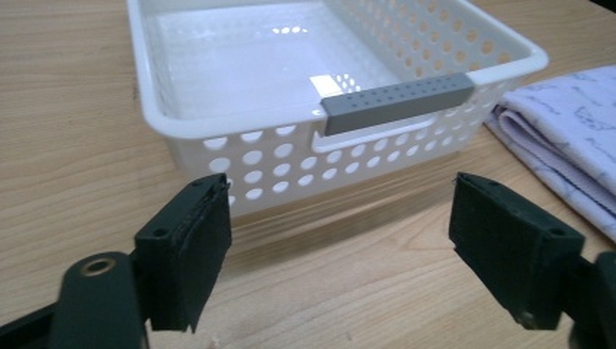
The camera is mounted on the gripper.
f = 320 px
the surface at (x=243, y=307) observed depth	15 centimeters
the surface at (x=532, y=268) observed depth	7 centimeters
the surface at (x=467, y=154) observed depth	24 centimeters
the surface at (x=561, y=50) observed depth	37 centimeters
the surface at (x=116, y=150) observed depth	21 centimeters
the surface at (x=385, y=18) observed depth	29 centimeters
